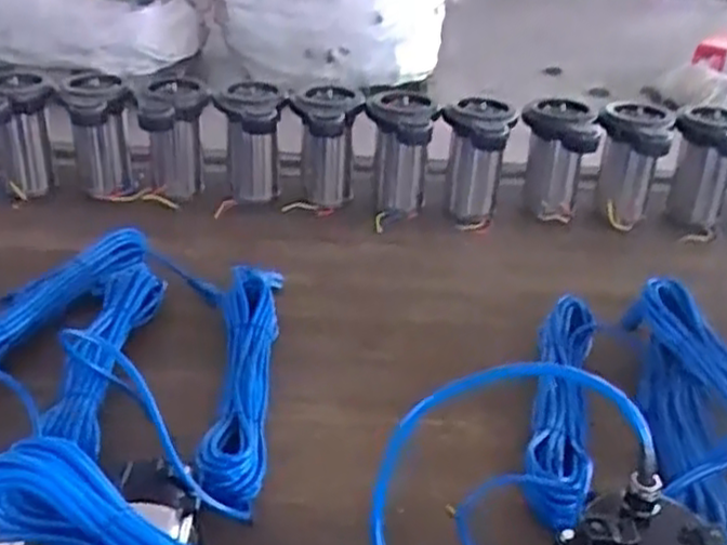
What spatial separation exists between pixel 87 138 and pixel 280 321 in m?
0.445

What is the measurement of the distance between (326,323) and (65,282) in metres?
0.336

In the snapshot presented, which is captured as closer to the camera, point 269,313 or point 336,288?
point 269,313

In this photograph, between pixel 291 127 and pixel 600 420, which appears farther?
pixel 291 127

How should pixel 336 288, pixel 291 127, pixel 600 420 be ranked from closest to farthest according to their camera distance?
1. pixel 600 420
2. pixel 336 288
3. pixel 291 127

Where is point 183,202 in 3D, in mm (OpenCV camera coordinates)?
(-287, -111, 1273)

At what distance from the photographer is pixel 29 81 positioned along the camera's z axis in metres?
1.174

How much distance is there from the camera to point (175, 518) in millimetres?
669

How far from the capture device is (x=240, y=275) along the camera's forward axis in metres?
1.022

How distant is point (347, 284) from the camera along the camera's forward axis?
1165 millimetres

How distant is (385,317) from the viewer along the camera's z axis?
1042 mm

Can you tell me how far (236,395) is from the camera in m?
0.845

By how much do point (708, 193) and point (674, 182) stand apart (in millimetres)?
56

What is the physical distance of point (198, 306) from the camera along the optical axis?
42.40 inches

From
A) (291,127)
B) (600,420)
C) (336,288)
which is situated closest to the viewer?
(600,420)

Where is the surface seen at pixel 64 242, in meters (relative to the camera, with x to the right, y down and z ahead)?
(-0.474, -0.047, 1.264)

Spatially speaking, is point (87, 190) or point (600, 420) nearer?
point (600, 420)

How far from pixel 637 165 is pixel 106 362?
884 millimetres

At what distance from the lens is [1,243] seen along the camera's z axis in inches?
46.35

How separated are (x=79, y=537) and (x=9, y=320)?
469 millimetres

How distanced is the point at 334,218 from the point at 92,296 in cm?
42.5

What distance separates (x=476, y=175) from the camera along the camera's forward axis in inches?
49.48

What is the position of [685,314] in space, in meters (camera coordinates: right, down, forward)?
(0.369, 0.048, 0.922)
